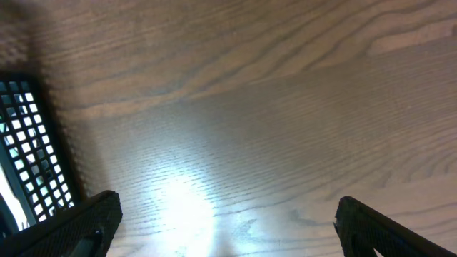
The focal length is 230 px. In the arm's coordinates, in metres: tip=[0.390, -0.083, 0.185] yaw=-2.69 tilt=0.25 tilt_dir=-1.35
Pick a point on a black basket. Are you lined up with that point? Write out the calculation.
Black basket: pixel (33, 160)
Where the gripper would land: (217, 126)
Error right in the picture ≈ -0.188 m
Error up in the picture ≈ -0.026 m
Picture right, in the arm's axes = (cos(yaw), sin(yaw)) = (cos(-2.69), sin(-2.69)) = (-0.900, -0.436)
Picture up, in the arm's axes = (-sin(yaw), cos(yaw)) = (0.436, -0.900)
Move = error right · picture right + error up · picture up = -0.188 · (-0.900, -0.436) + (-0.026) · (0.436, -0.900) = (0.158, 0.105) m
New position = tip + move = (0.390, -0.083) + (0.158, 0.105) = (0.548, 0.022) m
Distance to move = √(0.158² + 0.105²) = 0.190 m
Lined up (within 0.02 m)? 0.190 ≥ 0.02, so no
